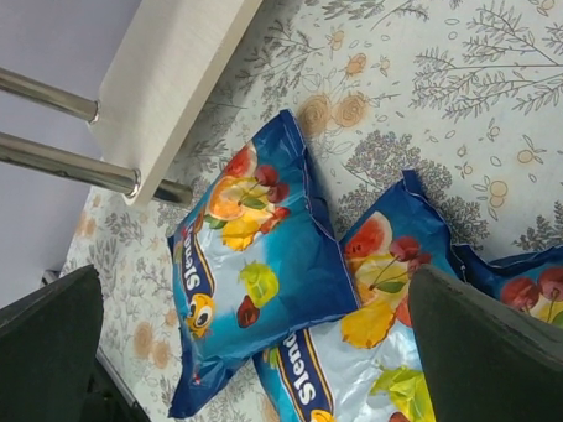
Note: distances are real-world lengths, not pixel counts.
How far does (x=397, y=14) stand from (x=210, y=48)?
0.536 feet

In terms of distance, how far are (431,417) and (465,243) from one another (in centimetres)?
9.7

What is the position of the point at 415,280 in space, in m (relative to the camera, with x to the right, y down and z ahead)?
(0.036, 0.019, 0.147)

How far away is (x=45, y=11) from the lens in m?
0.69

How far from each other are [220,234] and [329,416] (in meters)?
0.18

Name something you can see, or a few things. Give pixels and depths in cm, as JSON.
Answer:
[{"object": "blue bags", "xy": [260, 241], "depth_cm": 41.1}]

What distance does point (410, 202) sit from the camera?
14.12 inches

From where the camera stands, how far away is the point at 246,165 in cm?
44.3

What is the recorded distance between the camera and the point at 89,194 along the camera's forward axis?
0.74m

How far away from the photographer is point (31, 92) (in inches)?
22.67

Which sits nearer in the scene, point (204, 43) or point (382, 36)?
point (382, 36)

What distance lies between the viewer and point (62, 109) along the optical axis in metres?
0.60

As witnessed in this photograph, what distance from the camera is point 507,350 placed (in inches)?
3.61

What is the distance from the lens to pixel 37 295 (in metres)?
0.11

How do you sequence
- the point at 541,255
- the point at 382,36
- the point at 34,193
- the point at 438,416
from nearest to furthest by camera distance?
1. the point at 438,416
2. the point at 541,255
3. the point at 382,36
4. the point at 34,193

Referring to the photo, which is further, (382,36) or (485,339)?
(382,36)

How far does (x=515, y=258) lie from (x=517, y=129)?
8.3 centimetres

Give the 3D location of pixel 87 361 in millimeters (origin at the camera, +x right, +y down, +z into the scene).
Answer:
(-49, 38, 133)
